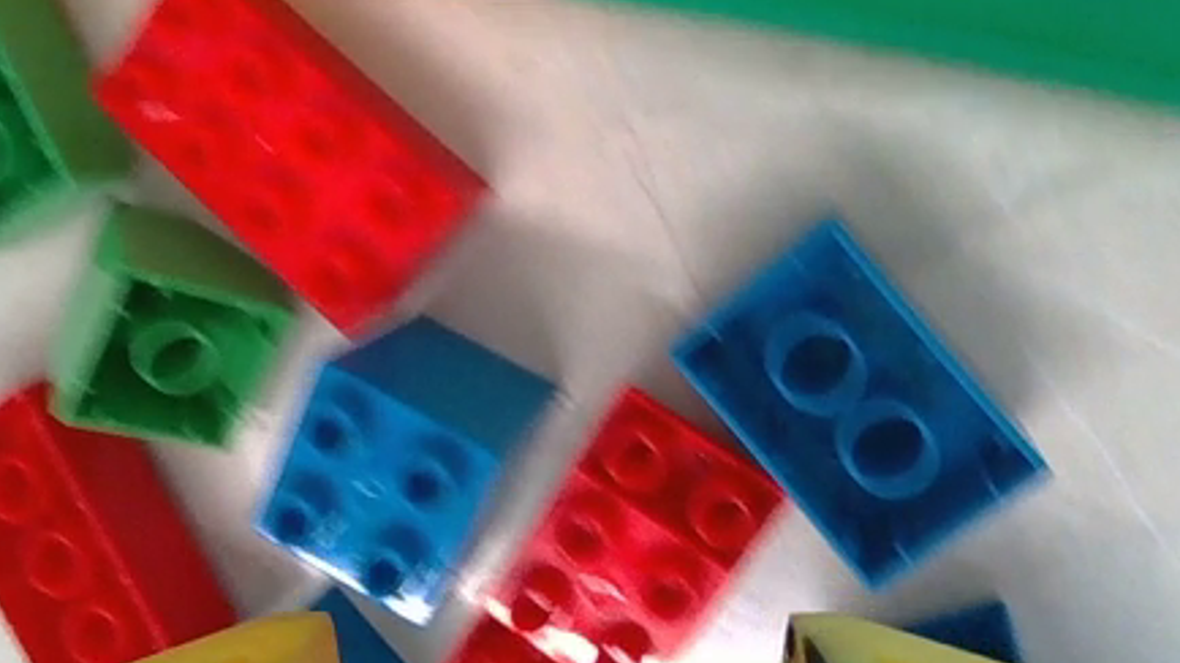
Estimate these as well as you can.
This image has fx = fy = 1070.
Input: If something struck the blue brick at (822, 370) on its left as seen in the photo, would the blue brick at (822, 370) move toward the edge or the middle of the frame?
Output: The edge
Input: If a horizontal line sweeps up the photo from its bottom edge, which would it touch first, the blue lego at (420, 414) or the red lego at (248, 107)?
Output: The blue lego
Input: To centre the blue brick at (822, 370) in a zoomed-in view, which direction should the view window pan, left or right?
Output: Right
